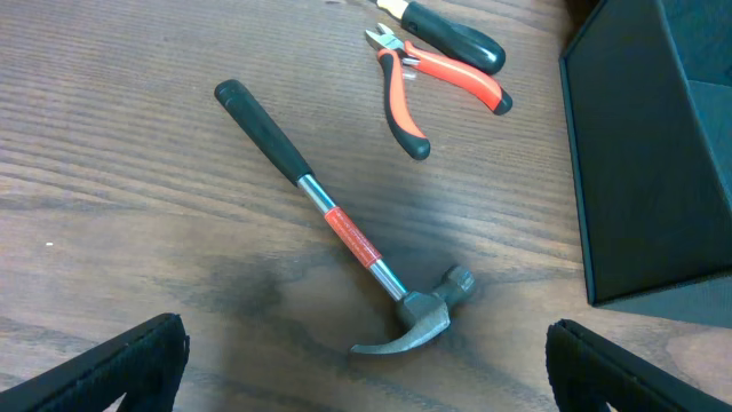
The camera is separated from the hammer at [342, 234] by 185 mm.
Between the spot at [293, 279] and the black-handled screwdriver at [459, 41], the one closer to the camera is the spot at [293, 279].
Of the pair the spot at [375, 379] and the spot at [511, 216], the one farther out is the spot at [511, 216].
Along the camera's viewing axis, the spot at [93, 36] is 236 mm out.
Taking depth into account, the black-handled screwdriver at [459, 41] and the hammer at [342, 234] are 154 mm apart.
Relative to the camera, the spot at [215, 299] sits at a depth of 175 mm.
